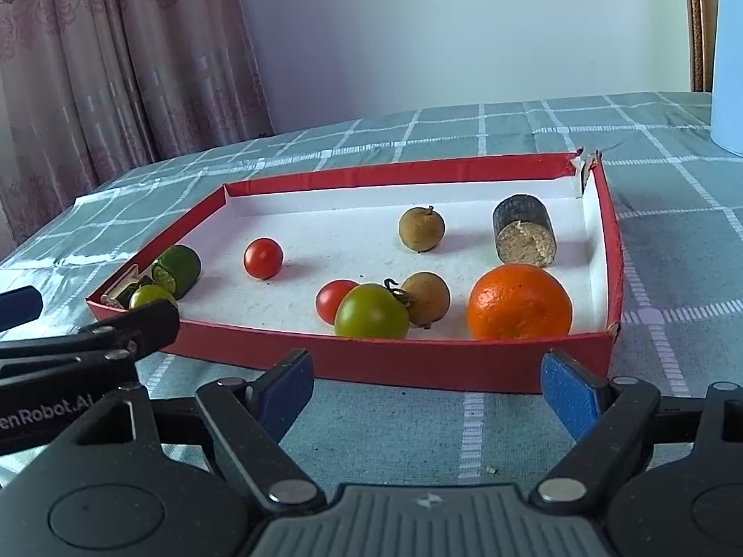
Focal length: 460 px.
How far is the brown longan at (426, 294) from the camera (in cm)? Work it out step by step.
Real span ≈ 2.6 cm
Endpoints: (420, 271), (434, 322)
Apparent span = √((434 − 420)² + (322 − 271)²) = 53 px
Depth = focal length × real span ÷ apparent span = 460 × 2.6 ÷ 53 = 22.6 cm
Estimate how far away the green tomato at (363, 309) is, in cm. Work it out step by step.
Real span ≈ 3.2 cm
Endpoints: (337, 309), (408, 310)
Apparent span = √((408 − 337)² + (310 − 309)²) = 71 px
Depth = focal length × real span ÷ apparent span = 460 × 3.2 ÷ 71 = 20.7 cm
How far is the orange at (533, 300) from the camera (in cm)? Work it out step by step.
Real span ≈ 4.3 cm
Endpoints: (468, 303), (570, 299)
Apparent span = √((570 − 468)² + (303 − 299)²) = 102 px
Depth = focal length × real span ÷ apparent span = 460 × 4.3 ÷ 102 = 19.4 cm
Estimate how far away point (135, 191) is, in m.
0.567
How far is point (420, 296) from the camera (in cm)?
22.4
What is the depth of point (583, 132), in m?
0.460
